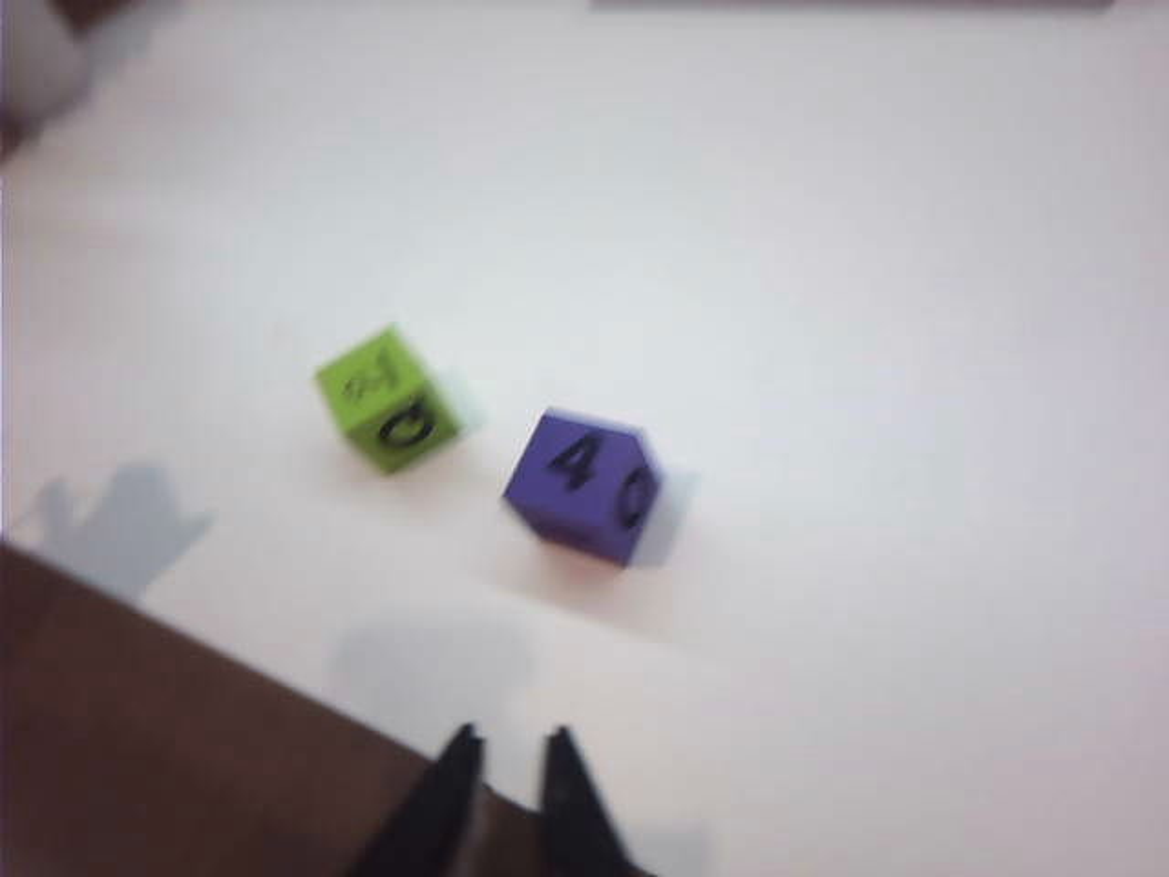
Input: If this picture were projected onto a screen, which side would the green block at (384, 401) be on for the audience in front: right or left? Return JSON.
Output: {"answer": "left"}
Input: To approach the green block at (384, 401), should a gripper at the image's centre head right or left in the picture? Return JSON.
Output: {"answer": "left"}
